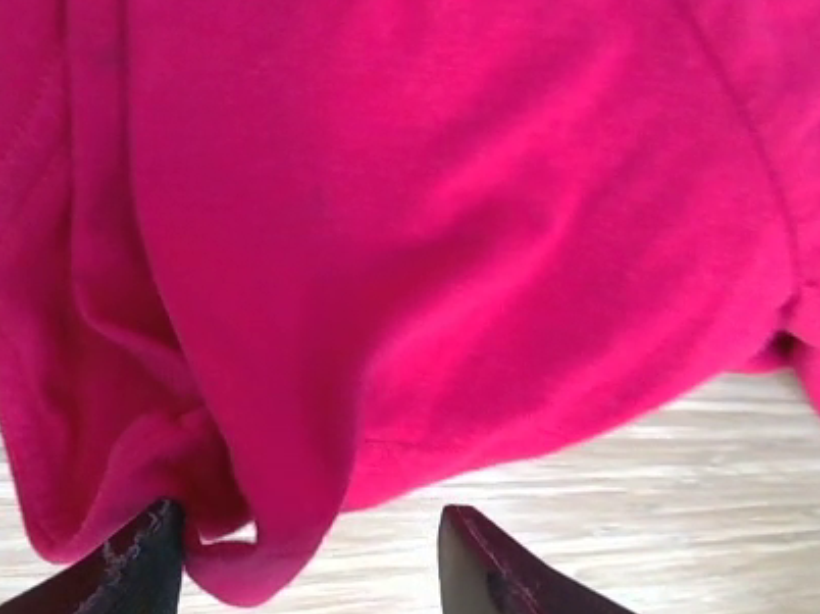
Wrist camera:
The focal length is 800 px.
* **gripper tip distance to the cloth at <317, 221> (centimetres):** 5.7
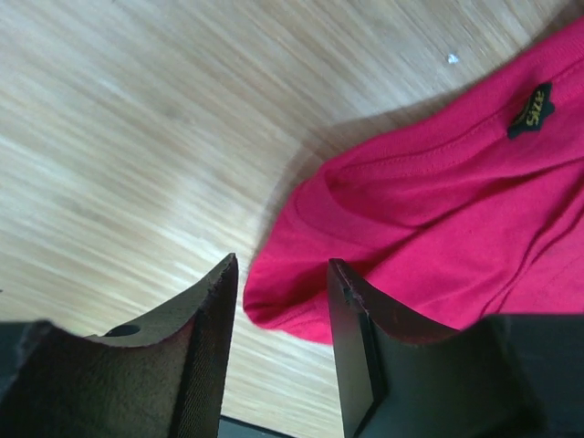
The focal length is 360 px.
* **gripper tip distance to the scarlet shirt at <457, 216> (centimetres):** 7.8
